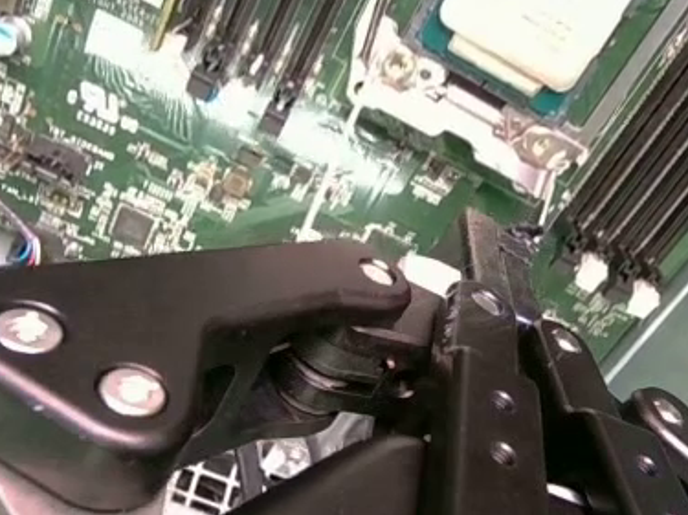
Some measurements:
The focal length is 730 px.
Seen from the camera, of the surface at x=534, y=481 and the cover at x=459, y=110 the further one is the cover at x=459, y=110.
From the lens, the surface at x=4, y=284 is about 7.7 centimetres away.
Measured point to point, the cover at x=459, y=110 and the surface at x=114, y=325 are 14.7 centimetres apart.
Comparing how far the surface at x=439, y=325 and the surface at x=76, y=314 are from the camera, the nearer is the surface at x=76, y=314.
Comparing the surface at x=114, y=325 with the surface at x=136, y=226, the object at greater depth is the surface at x=136, y=226.
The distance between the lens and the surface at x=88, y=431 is 6.5 centimetres.
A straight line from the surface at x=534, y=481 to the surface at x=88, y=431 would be 4.7 centimetres long.
